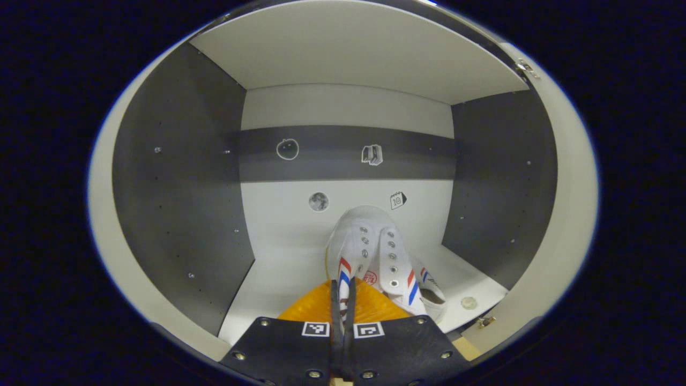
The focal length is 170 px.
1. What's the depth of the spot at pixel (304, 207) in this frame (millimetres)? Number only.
353
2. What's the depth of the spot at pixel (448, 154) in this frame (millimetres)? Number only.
402
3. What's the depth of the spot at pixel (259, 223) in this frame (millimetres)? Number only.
344
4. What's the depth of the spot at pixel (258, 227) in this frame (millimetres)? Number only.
346
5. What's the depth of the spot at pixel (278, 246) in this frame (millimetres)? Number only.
362
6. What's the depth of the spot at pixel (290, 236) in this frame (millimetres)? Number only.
361
